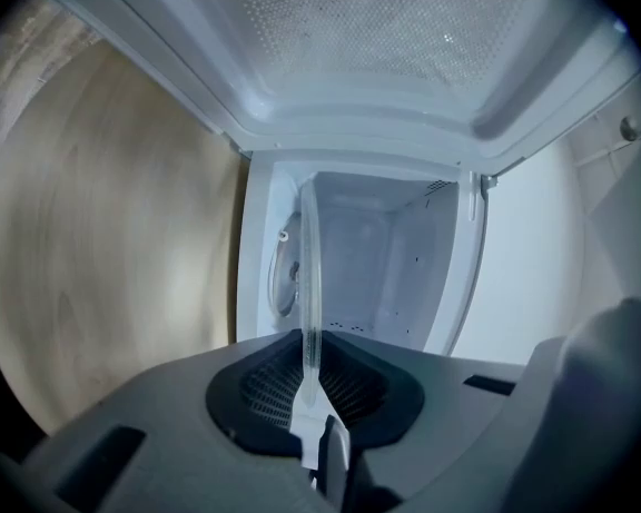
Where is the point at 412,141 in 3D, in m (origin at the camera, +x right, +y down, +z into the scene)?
(0.067, -0.081, 0.097)

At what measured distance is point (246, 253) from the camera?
0.159 m

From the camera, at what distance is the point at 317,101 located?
0.275ft

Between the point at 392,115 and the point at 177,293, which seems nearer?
the point at 392,115

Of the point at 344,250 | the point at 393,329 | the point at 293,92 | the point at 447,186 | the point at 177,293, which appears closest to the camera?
the point at 293,92

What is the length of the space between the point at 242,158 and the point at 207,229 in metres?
0.085

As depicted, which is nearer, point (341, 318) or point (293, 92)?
point (293, 92)

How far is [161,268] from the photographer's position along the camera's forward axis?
9.6 cm

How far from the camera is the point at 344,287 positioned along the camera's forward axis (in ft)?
1.347

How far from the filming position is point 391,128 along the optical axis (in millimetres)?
89

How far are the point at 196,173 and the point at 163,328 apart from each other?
132 mm

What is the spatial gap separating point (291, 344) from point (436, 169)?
174mm

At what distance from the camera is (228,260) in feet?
0.562

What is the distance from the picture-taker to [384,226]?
37.5 cm

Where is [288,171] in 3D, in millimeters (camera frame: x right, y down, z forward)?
(-34, -92, 167)

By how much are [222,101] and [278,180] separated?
89 mm

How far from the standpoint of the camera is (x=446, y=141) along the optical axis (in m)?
0.086
